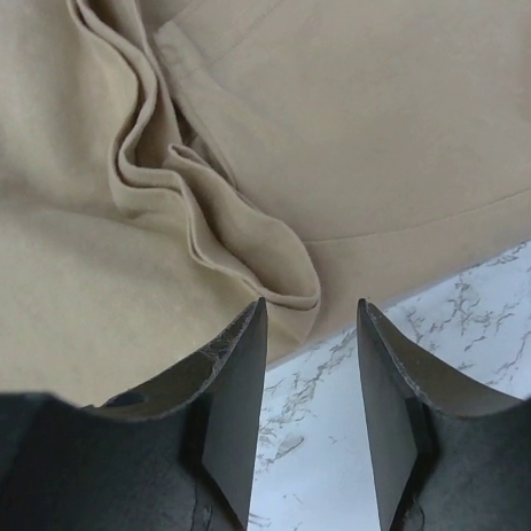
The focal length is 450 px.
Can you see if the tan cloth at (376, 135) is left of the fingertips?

No.

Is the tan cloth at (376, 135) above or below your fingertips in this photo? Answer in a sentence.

The tan cloth at (376, 135) appears above the fingertips in the photo.

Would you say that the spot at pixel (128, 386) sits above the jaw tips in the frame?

No.

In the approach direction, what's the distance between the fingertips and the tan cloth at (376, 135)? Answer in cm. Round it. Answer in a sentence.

Looking down the gripper's axis, the fingertips are behind the tan cloth at (376, 135) by 9 centimeters.

